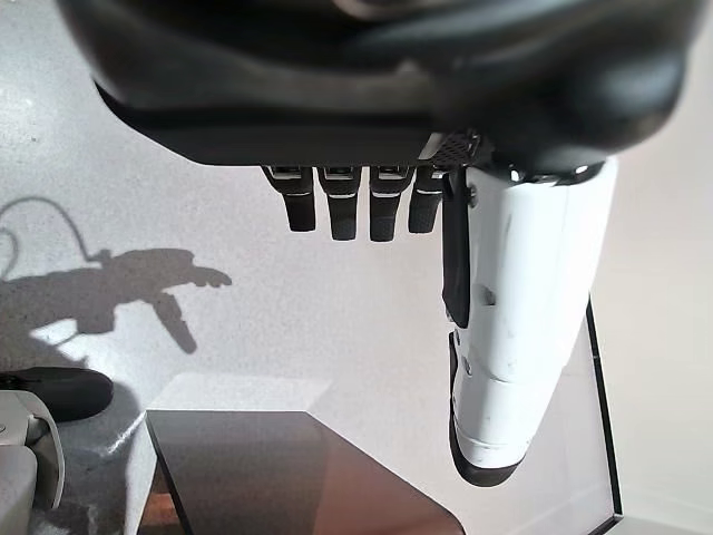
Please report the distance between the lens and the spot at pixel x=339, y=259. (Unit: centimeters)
Approximately 81.2 centimeters.
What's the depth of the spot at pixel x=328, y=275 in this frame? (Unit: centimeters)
I'd estimate 78.3 centimeters.
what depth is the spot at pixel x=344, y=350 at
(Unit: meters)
About 0.774 meters.
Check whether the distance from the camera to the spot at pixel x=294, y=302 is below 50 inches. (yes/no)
yes
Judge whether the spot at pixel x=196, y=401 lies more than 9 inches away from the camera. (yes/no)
yes
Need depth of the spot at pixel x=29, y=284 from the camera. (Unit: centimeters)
Close to 48.4 centimeters.
